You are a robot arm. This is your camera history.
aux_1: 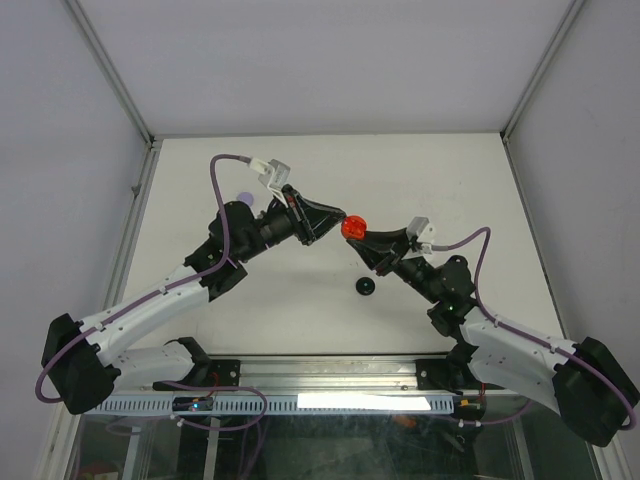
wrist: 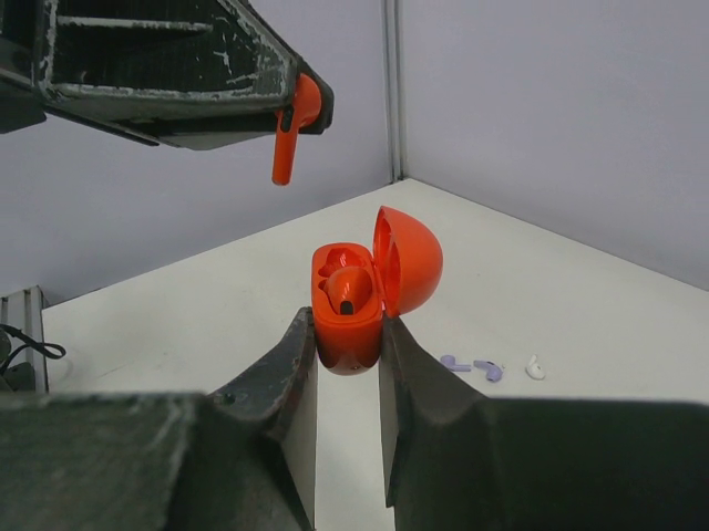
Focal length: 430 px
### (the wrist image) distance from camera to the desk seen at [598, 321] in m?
The camera sees the desk seen at [598, 321] at a depth of 0.500 m.

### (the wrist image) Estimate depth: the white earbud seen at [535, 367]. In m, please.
The z-distance from the camera to the white earbud seen at [535, 367] is 0.444 m.

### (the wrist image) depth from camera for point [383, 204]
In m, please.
Seen from the camera, point [383, 204] lies at a depth of 0.832 m.

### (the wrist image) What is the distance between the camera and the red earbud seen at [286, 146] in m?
The red earbud seen at [286, 146] appears at a camera distance of 0.128 m.

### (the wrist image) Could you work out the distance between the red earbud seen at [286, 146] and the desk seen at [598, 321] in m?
The distance of the red earbud seen at [286, 146] from the desk seen at [598, 321] is about 0.490 m.

